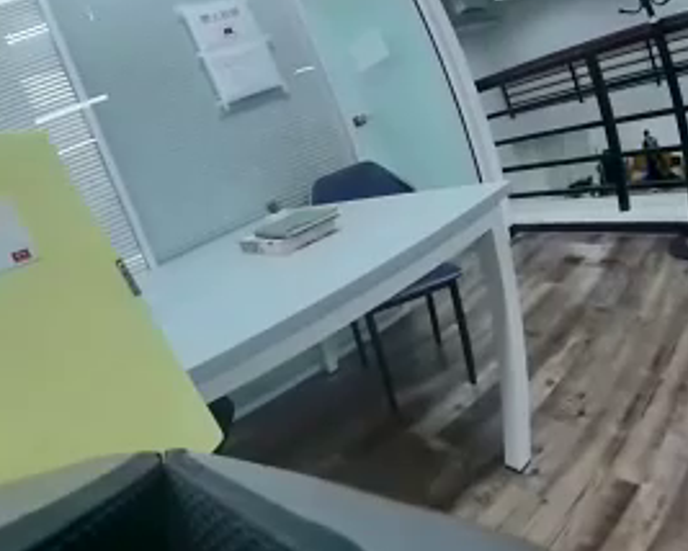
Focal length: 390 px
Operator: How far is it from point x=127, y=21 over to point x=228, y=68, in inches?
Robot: 18.2
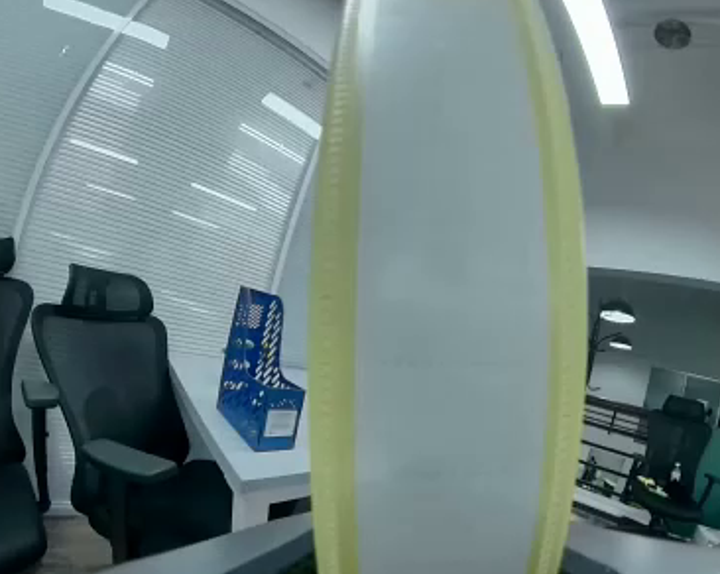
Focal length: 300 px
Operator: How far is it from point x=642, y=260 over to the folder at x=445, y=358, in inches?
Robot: 125.4
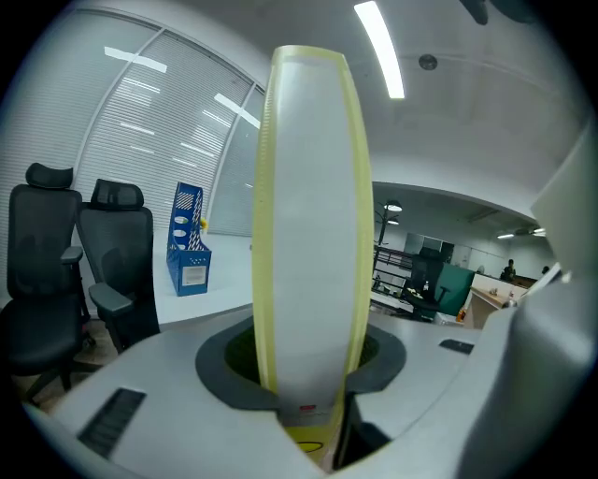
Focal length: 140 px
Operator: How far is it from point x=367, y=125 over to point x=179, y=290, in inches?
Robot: 150.3
